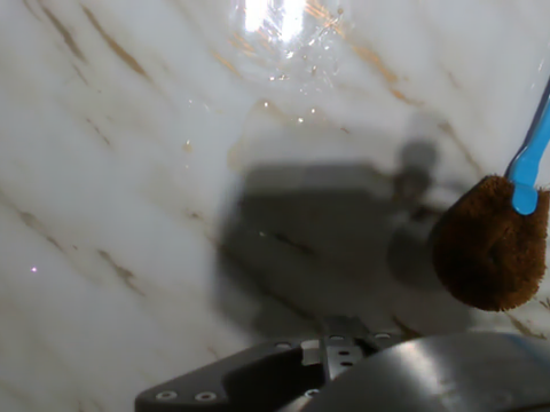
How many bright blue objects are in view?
Just one
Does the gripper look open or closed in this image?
It's hard to tell, because only part of the gripper can be seen at the bottom edge.
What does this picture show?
A robot gripper reaches over a white marble-patterned surface with brown veins, with a brown fuzzy object and a bright blue strip at the right edge.
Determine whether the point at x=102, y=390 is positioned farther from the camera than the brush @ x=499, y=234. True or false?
True
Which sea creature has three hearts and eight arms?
The octopus has three hearts and eight arms.
